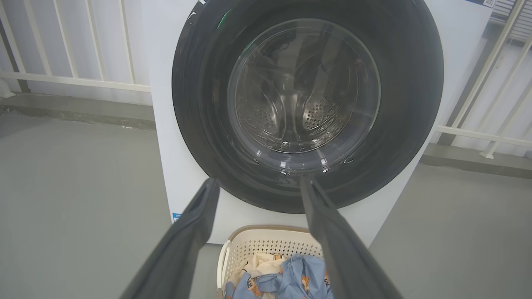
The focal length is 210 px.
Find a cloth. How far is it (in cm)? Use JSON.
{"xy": [300, 281], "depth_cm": 46.0}
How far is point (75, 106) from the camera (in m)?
1.207
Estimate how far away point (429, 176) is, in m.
1.119
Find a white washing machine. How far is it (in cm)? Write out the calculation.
Location: (301, 84)
Opposite edges: (156, 122), (437, 122)
Apparent span = 437 - 156 = 281 px
True span ≈ 53.3 cm
Depth = focal length × true span / apparent span = 210 × 53.3 / 281 = 39.8 cm
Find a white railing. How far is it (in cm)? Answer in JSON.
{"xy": [134, 87], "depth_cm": 116.5}
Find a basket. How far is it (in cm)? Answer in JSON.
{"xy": [285, 241], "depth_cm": 55.2}
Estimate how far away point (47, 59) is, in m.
1.080
